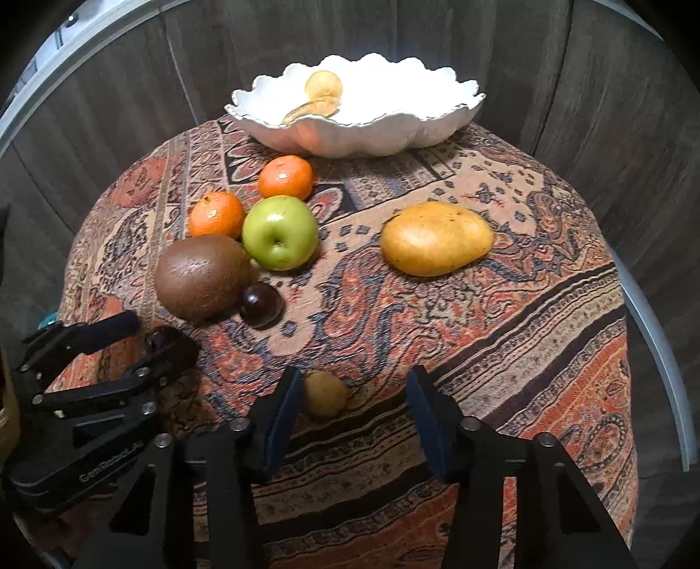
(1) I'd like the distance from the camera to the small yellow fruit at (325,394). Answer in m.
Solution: 0.120 metres.
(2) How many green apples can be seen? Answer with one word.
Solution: One
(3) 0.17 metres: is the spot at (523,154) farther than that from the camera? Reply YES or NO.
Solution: YES.
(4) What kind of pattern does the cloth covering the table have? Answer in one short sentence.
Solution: It has an ornate paisley pattern with dark stripes.
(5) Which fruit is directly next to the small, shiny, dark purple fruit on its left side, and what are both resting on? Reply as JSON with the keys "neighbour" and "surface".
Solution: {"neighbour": "large brown fruit", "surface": "patterned tablecloth"}
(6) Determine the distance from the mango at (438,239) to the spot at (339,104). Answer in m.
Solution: 0.288 metres.
